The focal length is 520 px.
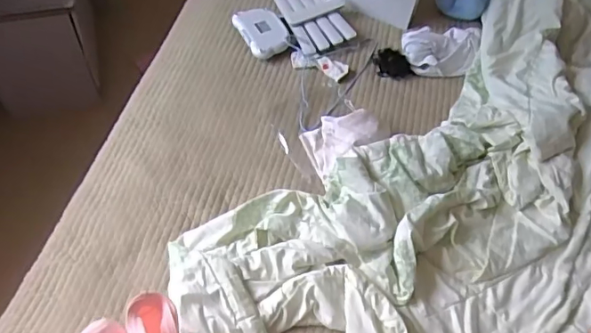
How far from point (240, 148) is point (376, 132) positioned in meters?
0.311

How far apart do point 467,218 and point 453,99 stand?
14.67 inches

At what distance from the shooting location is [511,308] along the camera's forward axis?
3.341 feet

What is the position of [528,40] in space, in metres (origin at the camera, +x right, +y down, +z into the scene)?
(0.602, -0.326, 1.358)

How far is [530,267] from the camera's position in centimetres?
107.0

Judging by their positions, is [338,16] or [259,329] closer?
[259,329]

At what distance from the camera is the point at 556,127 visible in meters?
1.137

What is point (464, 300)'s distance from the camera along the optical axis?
3.337 ft

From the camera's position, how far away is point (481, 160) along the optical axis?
1.187 metres

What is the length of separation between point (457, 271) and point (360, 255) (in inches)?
8.32

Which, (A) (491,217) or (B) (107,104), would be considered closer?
(A) (491,217)

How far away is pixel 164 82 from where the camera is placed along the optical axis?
1305 mm

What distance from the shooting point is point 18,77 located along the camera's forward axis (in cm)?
165.2

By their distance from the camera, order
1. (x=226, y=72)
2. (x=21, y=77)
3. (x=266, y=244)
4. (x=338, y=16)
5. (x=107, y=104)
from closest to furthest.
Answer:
(x=266, y=244) → (x=226, y=72) → (x=338, y=16) → (x=21, y=77) → (x=107, y=104)

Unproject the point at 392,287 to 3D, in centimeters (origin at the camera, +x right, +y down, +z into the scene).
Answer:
(18.4, 23.0, 99.9)

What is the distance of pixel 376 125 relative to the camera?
1.186m

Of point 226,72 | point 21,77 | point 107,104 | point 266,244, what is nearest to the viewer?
point 266,244

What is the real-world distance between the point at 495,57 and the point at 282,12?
22.67 inches

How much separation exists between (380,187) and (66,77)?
1203mm

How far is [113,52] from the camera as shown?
1905 millimetres

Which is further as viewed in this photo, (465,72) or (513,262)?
(465,72)

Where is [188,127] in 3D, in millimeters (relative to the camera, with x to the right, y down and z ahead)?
(-250, -90, 1216)

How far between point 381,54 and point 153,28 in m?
1.049
